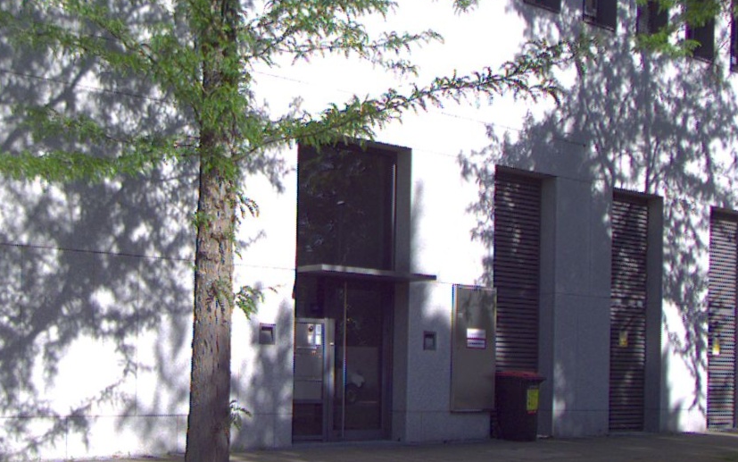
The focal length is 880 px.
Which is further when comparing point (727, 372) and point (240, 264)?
point (727, 372)

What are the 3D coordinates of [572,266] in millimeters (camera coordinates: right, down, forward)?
(3399, 641, 16082)

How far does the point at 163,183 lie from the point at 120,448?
10.5 ft

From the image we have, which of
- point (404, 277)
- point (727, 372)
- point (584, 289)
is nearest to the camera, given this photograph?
point (404, 277)

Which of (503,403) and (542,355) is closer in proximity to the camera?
(503,403)

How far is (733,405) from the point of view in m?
19.4

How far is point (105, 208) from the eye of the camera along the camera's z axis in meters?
10.3

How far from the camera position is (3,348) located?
9.32 metres

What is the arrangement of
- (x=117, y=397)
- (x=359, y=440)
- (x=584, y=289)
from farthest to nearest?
1. (x=584, y=289)
2. (x=359, y=440)
3. (x=117, y=397)

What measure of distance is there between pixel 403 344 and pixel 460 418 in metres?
1.64

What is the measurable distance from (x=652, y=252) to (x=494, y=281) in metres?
4.01

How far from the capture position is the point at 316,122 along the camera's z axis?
5.83 m

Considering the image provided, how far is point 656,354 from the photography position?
1758 cm

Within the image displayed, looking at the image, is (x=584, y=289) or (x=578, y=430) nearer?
(x=578, y=430)

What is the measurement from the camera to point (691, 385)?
18.2 m

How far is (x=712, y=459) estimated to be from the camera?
1221 cm

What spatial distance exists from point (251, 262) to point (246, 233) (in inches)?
14.6

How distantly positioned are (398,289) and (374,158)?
2.02 m

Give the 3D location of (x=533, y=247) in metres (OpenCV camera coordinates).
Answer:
(2.73, 0.32, 15.91)

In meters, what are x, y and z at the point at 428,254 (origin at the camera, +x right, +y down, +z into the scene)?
(0.87, 0.36, 13.89)

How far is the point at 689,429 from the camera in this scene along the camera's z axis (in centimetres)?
1630

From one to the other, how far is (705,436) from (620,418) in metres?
1.96

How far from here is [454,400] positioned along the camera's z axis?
1392cm
